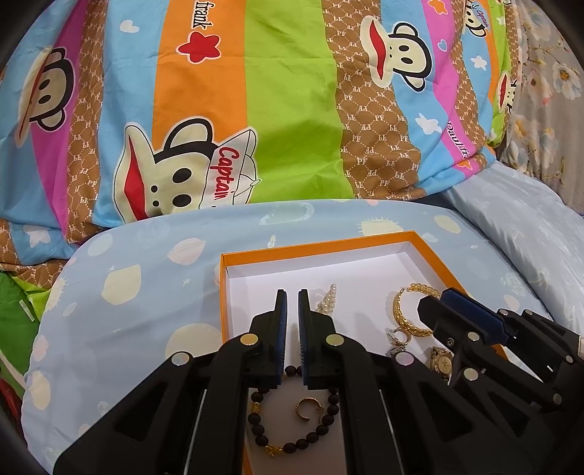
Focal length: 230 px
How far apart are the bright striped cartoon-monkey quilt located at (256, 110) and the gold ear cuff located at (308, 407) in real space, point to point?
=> About 33.5 centimetres, straight-line.
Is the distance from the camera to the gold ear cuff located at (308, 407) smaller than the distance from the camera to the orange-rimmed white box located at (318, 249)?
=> Yes.
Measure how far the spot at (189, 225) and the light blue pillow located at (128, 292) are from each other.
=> Just about 11.2 centimetres.
